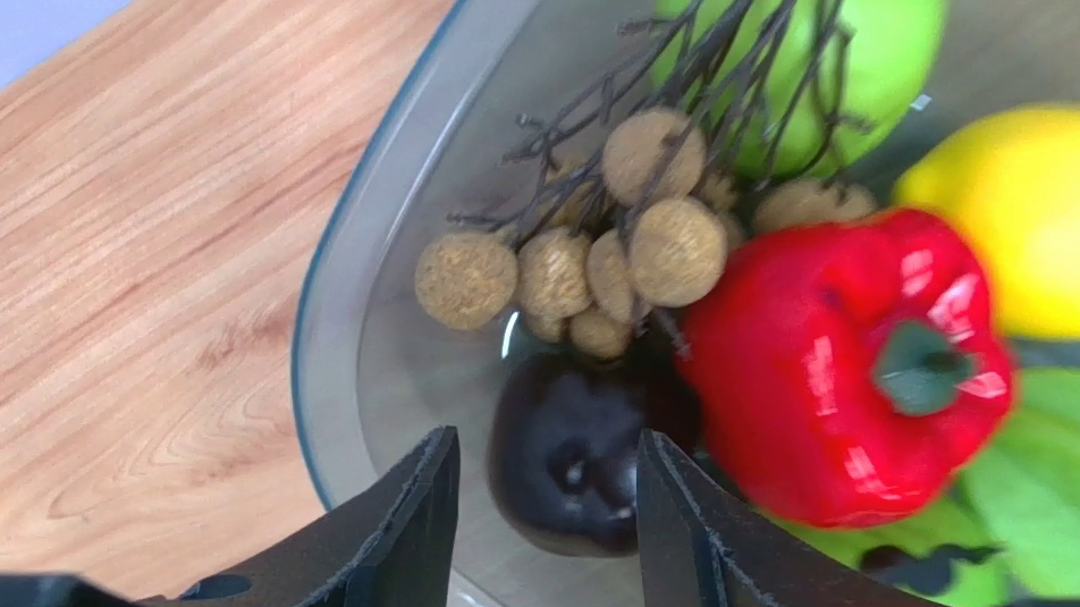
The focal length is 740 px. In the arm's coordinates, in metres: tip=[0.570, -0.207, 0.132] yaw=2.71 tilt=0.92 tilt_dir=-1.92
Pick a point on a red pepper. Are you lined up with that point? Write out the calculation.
Red pepper: at (841, 385)
Where the gripper would land if lowered vertically: (567, 434)
Offset right in the image ≈ 0.060 m
Offset up in the image ≈ 0.013 m
Image right, in the arm's axes = (cos(yaw), sin(yaw)) = (cos(2.71), sin(2.71)) = (-0.908, 0.418)
Image up, in the arm's axes = (-sin(yaw), cos(yaw)) = (-0.418, -0.908)
Move = offset right · image right + offset up · image up = 0.060 · (-0.908, 0.418) + 0.013 · (-0.418, -0.908) = (-0.060, 0.013) m
Goal = tip + move = (0.570, -0.207) + (-0.060, 0.013) = (0.510, -0.194) m
Length of the move = √((-0.060)² + 0.013²) = 0.061 m
Lined up (within 0.02 m)? 0.061 ≥ 0.02, so no
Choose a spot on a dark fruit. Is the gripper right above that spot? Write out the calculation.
Dark fruit: at (576, 453)
Where the gripper would land if lowered vertically: (567, 434)
Offset right in the image ≈ 0.003 m
Offset up in the image ≈ -0.005 m
Image right, in the arm's axes = (cos(yaw), sin(yaw)) = (cos(2.71), sin(2.71)) = (-0.908, 0.418)
Image up, in the arm's axes = (-sin(yaw), cos(yaw)) = (-0.418, -0.908)
Move = offset right · image right + offset up · image up = 0.003 · (-0.908, 0.418) + (-0.005) · (-0.418, -0.908) = (-0.001, 0.006) m
Goal = tip + move = (0.570, -0.207) + (-0.001, 0.006) = (0.569, -0.201) m
Length of the move = √((-0.001)² + 0.006²) = 0.006 m
Lined up (within 0.02 m)? 0.006 < 0.02, so yes
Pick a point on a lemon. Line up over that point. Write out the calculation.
Lemon: at (1079, 215)
Where the gripper would land if lowered vertically: (567, 434)
Offset right in the image ≈ 0.133 m
Offset up in the image ≈ 0.058 m
Image right, in the arm's axes = (cos(yaw), sin(yaw)) = (cos(2.71), sin(2.71)) = (-0.908, 0.418)
Image up, in the arm's axes = (-sin(yaw), cos(yaw)) = (-0.418, -0.908)
Move = offset right · image right + offset up · image up = 0.133 · (-0.908, 0.418) + 0.058 · (-0.418, -0.908) = (-0.145, 0.003) m
Goal = tip + move = (0.570, -0.207) + (-0.145, 0.003) = (0.425, -0.204) m
Length of the move = √((-0.145)² + 0.003²) = 0.145 m
Lined up to begin with (within 0.02 m)? 0.145 ≥ 0.02, so no
